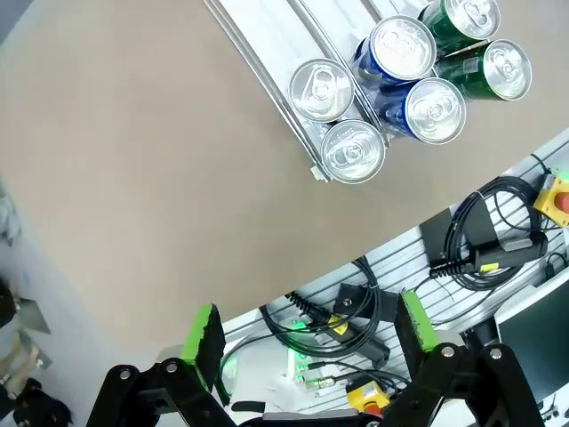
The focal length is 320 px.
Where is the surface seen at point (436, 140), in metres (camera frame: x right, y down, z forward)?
(0.116, -0.059, 0.222)

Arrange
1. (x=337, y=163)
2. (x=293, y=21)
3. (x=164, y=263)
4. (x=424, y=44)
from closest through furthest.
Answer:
(x=424, y=44) → (x=337, y=163) → (x=293, y=21) → (x=164, y=263)

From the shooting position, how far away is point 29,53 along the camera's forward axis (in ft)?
1.171

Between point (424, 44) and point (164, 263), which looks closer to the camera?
point (424, 44)

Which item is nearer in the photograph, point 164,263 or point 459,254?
point 164,263

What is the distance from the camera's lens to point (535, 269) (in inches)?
21.17

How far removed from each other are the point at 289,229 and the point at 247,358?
338mm

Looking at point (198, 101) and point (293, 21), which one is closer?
point (293, 21)

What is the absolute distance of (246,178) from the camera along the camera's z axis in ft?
1.292

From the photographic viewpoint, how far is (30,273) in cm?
160.8

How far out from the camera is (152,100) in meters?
0.371

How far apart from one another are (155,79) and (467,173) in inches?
16.29

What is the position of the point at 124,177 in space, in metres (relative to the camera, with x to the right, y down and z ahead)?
(-0.222, -0.056, 0.409)

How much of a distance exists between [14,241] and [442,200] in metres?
2.219

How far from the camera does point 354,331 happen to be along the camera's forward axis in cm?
59.7

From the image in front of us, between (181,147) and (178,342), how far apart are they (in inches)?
12.60

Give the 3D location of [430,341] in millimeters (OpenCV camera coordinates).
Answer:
(50, 42, 97)

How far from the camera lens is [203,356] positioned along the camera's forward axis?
0.367 feet

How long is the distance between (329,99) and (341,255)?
0.757ft

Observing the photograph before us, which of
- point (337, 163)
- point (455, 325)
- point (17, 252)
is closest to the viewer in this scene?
point (337, 163)

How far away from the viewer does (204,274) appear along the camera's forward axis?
445mm

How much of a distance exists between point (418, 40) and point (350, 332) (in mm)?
531

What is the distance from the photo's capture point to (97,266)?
0.465 meters
